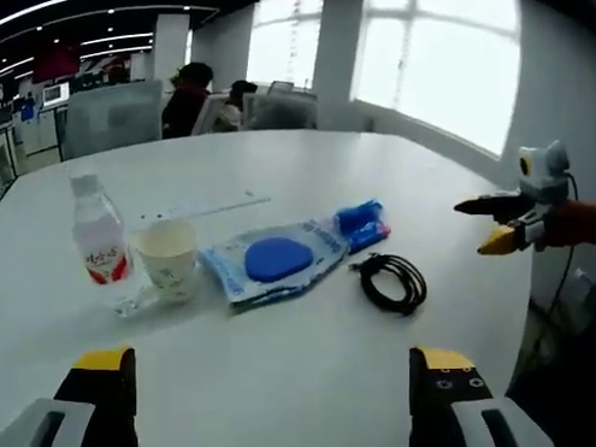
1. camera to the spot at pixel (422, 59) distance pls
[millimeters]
Maybe 1888 millimeters.
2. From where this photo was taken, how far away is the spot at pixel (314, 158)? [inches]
Depth: 31.8 inches.
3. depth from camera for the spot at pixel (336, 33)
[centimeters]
Maybe 251.1 centimeters.
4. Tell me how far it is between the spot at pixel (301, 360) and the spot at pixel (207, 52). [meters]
It's about 6.637 meters.
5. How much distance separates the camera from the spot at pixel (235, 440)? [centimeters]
Around 16.3 centimeters.
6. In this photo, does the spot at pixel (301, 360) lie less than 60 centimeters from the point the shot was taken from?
yes
